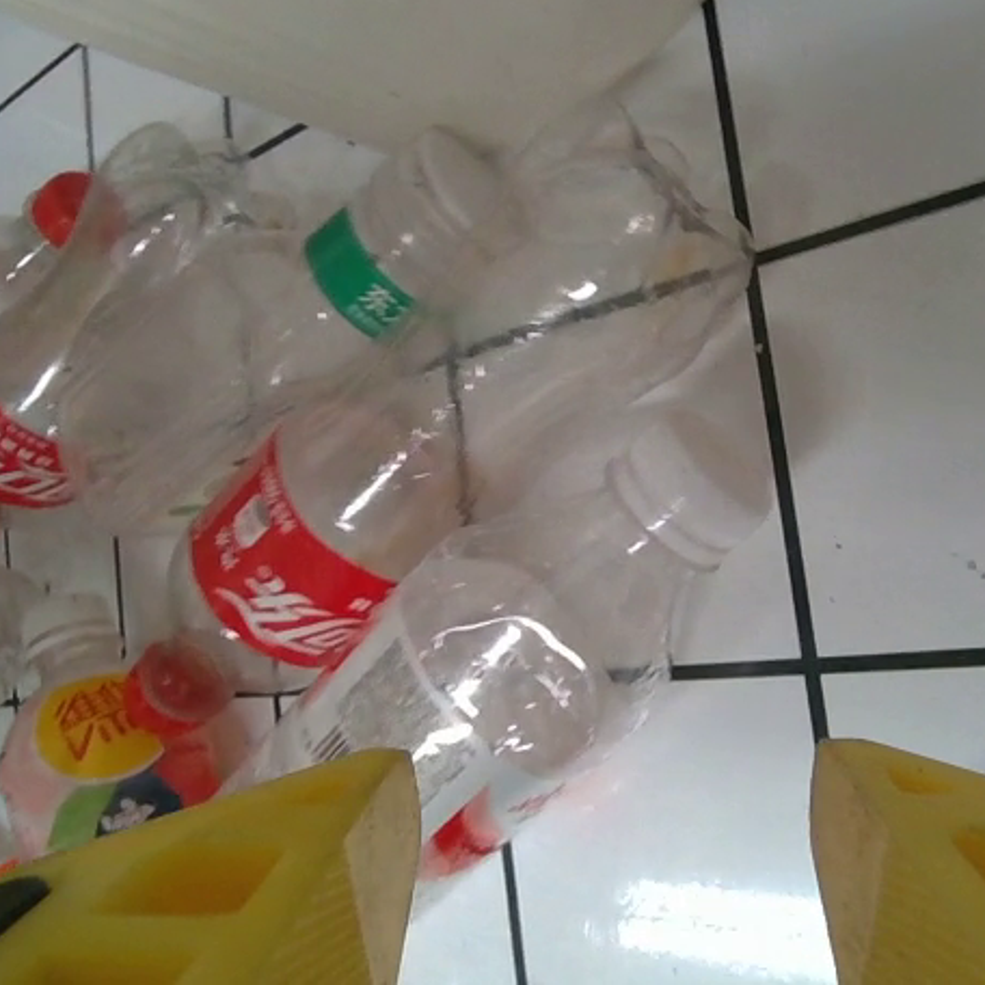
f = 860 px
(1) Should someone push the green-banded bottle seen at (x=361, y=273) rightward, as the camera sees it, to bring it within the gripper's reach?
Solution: Yes.
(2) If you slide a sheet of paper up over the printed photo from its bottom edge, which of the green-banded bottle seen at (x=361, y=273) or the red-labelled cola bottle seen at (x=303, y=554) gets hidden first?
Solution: The red-labelled cola bottle.
